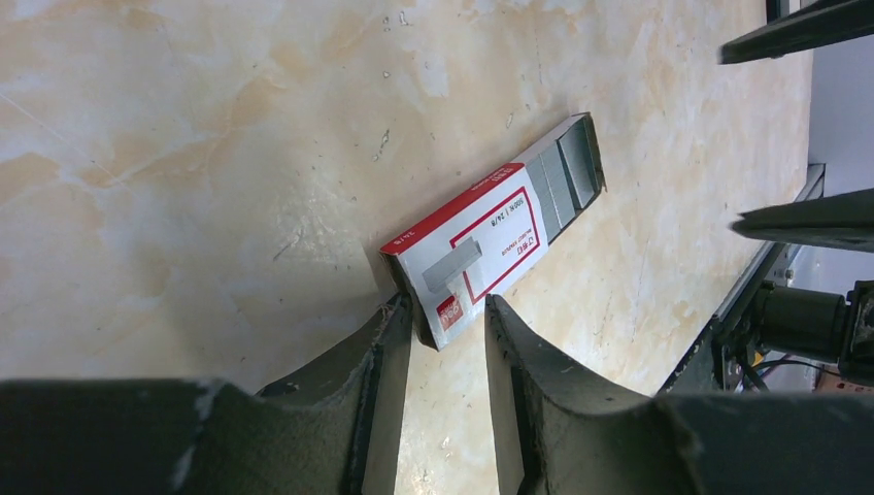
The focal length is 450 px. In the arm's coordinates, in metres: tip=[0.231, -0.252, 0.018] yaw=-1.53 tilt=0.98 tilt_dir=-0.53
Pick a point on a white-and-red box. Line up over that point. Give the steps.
White-and-red box: pixel (468, 250)
Spot straight below the gripper: (443, 305)
Error right in the picture: about 0.011 m
Error up in the picture: about 0.018 m
Picture right, in the arm's axes = (cos(yaw), sin(yaw)) = (cos(-1.53), sin(-1.53)) = (0.041, -0.999)
Picture up, in the arm's axes = (-sin(yaw), cos(yaw)) = (0.999, 0.041)
Move = error right * picture right + error up * picture up = 0.011 * (0.041, -0.999) + 0.018 * (0.999, 0.041) = (0.018, -0.010) m
Target = tip + move = (0.231, -0.252) + (0.018, -0.010) = (0.249, -0.262) m
Length of the move = sqrt(0.018^2 + (-0.010)^2) = 0.021 m
Already lined up (within 0.02 m)? 0.021 >= 0.02, so no
